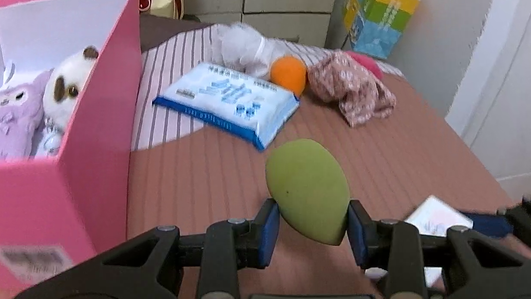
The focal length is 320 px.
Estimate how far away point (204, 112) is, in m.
0.282
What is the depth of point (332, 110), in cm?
34.5
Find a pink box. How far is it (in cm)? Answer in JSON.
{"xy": [65, 219], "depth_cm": 10.0}
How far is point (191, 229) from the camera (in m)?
0.198
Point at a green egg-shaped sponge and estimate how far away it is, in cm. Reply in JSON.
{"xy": [307, 182], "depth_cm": 14.1}
